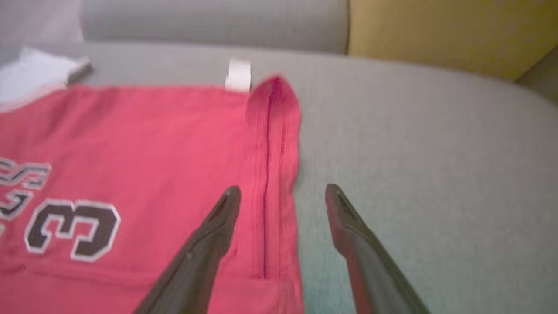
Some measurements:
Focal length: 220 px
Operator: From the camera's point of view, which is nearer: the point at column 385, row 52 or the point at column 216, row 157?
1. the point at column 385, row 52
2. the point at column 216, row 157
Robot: 2.
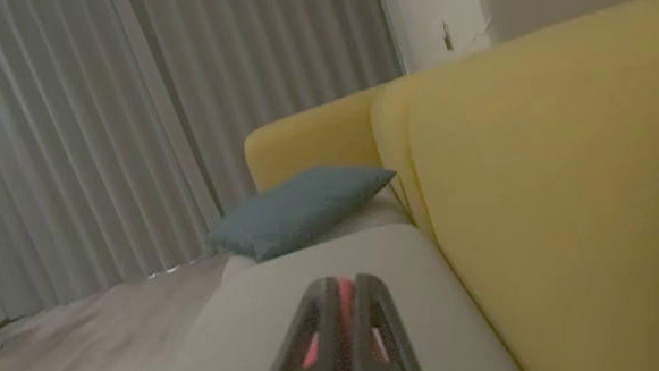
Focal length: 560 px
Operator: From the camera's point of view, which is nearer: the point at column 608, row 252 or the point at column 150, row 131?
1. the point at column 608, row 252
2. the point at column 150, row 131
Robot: 1.
